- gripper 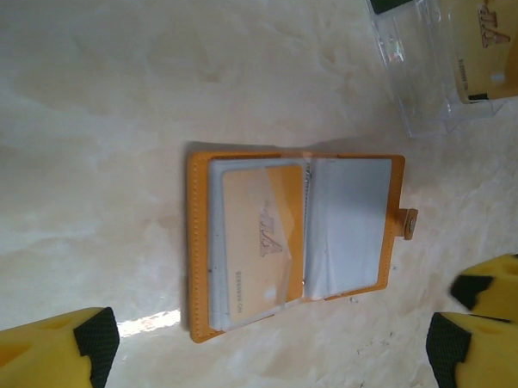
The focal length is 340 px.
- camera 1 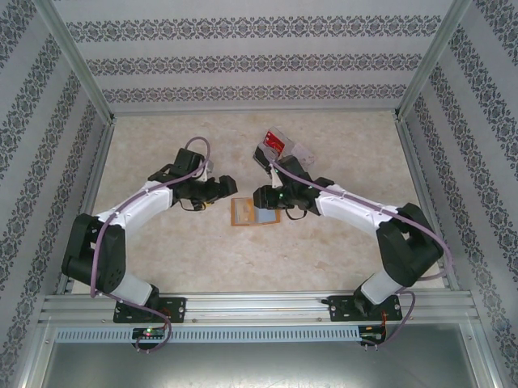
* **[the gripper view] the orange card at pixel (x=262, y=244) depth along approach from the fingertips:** 3.8 inches.
